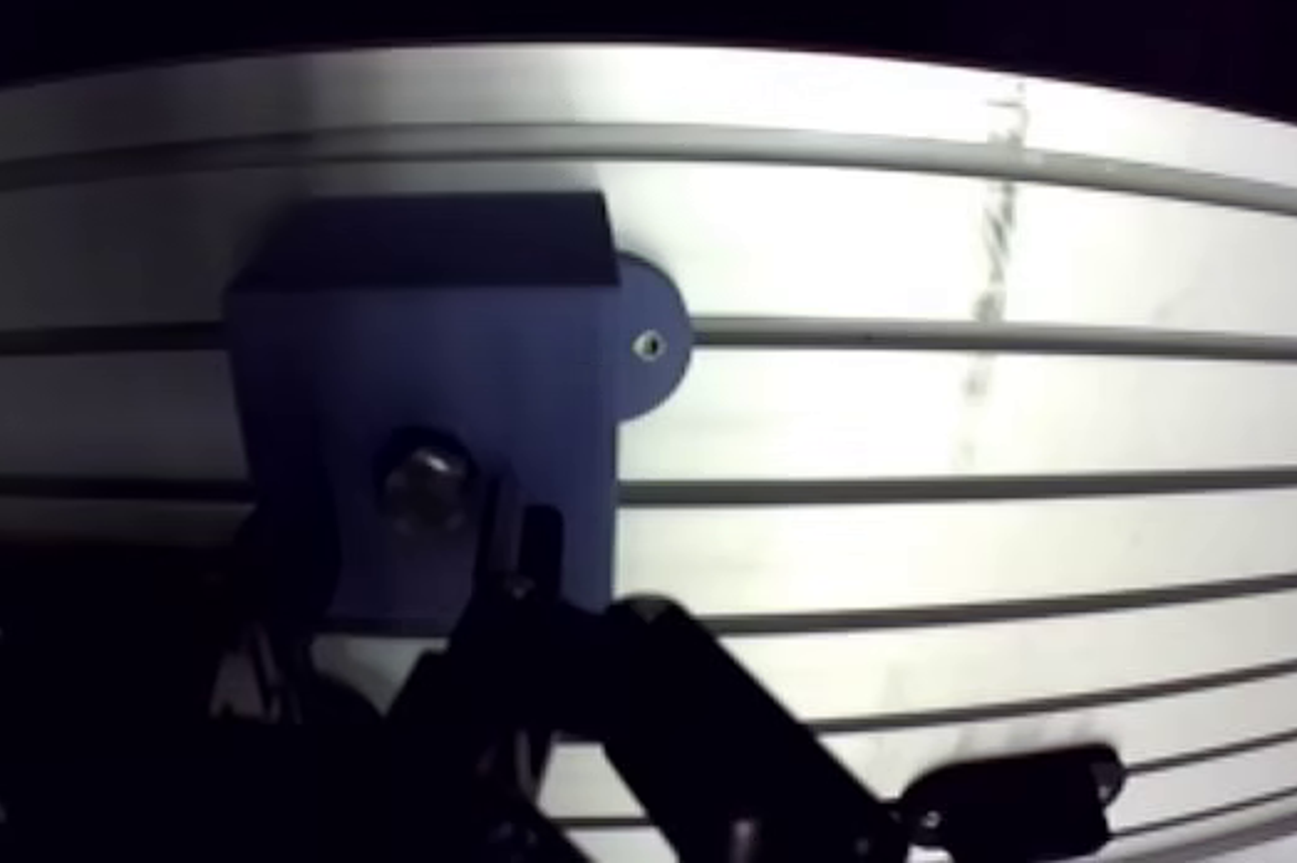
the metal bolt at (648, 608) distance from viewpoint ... 12.7 cm
